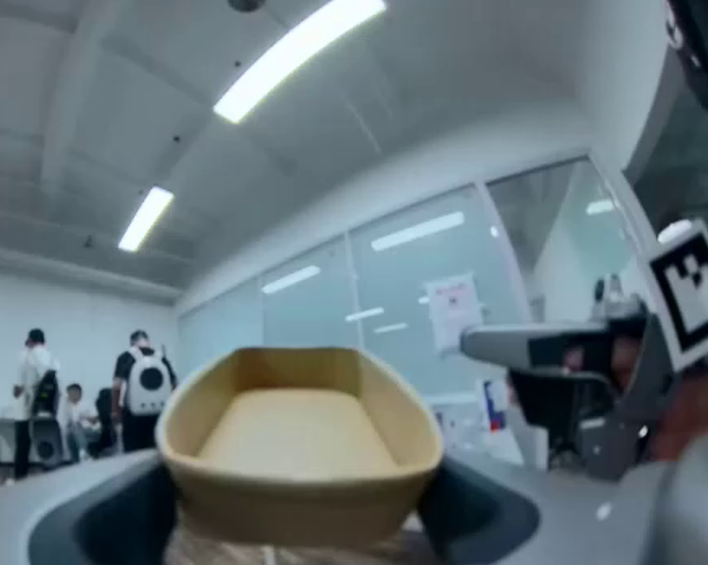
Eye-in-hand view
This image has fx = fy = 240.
(1) Can you estimate how far the spot at pixel (308, 310) is from the spot at pixel (195, 352)? Measure in m.
Solution: 1.95 m
(2) From the camera, how far is the spot at pixel (308, 310)? Measure in m.
Solution: 2.07 m
(3) Which one is less deep in the scene, the spot at pixel (235, 327) or the spot at pixel (146, 245)?
Solution: the spot at pixel (235, 327)
(4) How far does the spot at pixel (279, 212) lie from the point of view of this shot? Measure in m.
Solution: 2.62 m
(5) Depth to the spot at pixel (321, 174), please. Measure in m.
Solution: 2.50 m
(6) What's the z-distance of the spot at pixel (195, 352) from the camera? Measure in m.
Solution: 2.71 m
(7) Distance between the spot at pixel (321, 174) and the spot at pixel (279, 212) please
Measure in m.
Solution: 0.61 m
(8) What is the depth value of the spot at pixel (227, 233)? Measure in m.
Solution: 3.02 m
